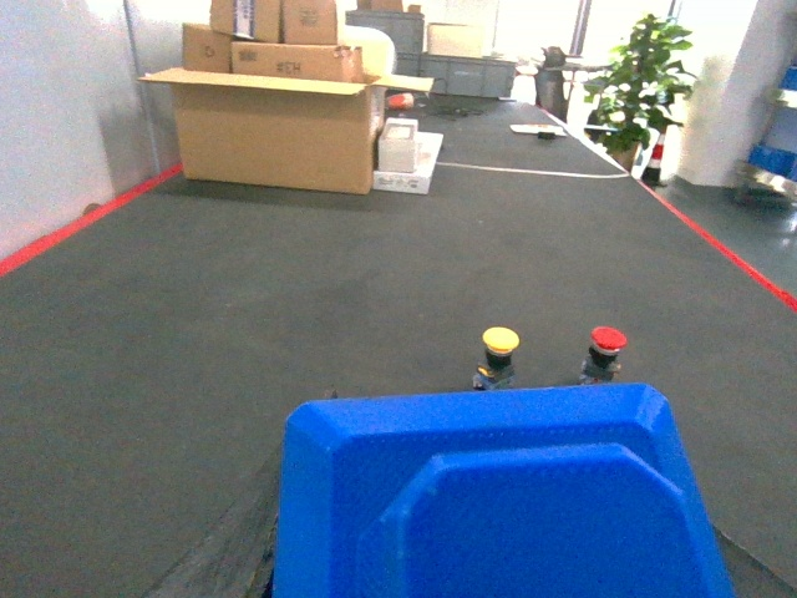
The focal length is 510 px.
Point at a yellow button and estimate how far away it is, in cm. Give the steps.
Location: (502, 341)
Opposite edges: (483, 340), (518, 340)
Apparent size = 518 - 483 = 35 px
Real size ≈ 4.0 cm
Depth = focal length * real size / apparent size = 510 * 4.0 / 35 = 58.3 cm
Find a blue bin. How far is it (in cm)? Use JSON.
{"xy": [546, 491], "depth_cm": 6.1}
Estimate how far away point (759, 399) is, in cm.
63.0
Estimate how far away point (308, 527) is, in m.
0.064
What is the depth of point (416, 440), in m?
0.065
